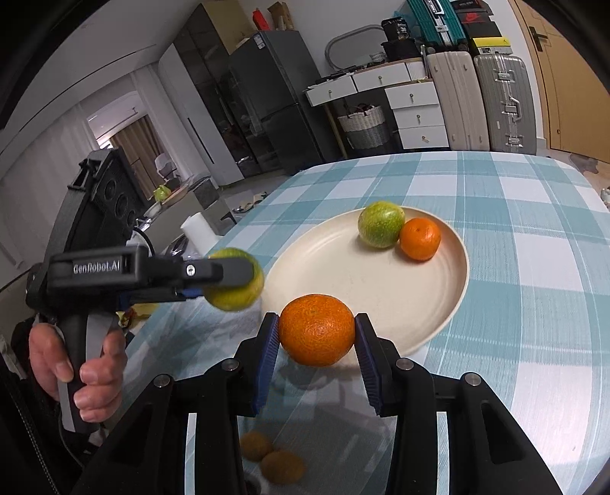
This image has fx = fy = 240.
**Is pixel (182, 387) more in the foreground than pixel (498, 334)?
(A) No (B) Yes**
(B) Yes

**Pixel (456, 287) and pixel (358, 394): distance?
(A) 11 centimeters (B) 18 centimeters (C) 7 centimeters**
(A) 11 centimeters

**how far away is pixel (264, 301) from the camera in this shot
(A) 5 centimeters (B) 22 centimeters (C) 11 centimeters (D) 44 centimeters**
(B) 22 centimeters

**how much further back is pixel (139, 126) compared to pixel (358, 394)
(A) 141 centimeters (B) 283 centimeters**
(B) 283 centimeters

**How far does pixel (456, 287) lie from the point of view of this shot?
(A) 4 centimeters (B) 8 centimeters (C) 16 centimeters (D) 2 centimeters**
(C) 16 centimeters

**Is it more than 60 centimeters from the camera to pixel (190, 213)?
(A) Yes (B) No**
(A) Yes

